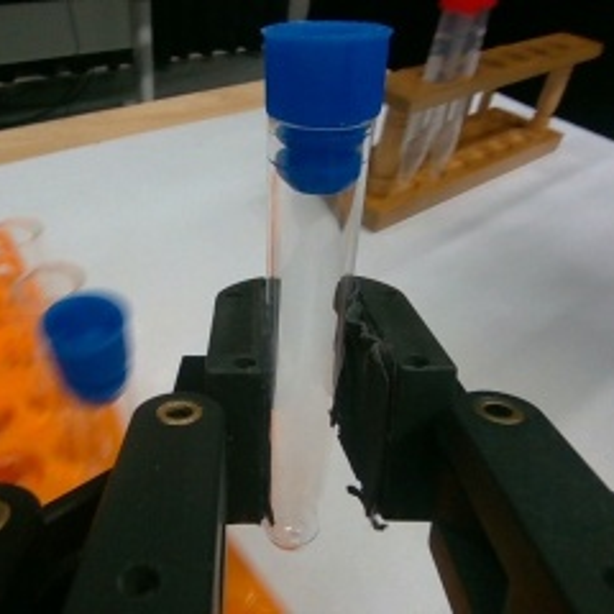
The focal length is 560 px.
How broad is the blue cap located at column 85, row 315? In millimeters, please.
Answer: about 13 mm
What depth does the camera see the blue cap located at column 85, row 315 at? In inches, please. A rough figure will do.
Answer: about 4 in
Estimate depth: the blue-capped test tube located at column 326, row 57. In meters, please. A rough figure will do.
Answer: about 0.06 m
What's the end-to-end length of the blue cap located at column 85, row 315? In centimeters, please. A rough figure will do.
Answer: about 2 cm
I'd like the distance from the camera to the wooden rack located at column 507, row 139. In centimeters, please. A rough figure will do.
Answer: about 45 cm
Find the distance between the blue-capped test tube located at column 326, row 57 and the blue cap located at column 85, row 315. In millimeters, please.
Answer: about 69 mm
